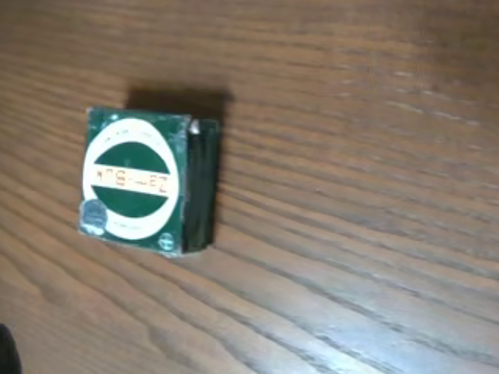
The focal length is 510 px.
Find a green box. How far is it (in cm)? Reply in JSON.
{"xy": [149, 166], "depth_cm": 22.6}
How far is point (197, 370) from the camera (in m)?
0.246
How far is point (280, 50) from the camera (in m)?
0.225
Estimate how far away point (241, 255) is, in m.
0.234
